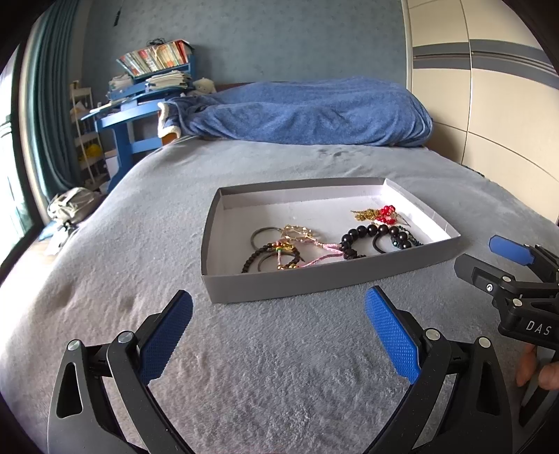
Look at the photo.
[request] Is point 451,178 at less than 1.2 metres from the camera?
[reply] Yes
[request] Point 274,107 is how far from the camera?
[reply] 903 millimetres from the camera.
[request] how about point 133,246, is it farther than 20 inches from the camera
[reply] No
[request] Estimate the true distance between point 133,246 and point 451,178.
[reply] Just about 831 millimetres.
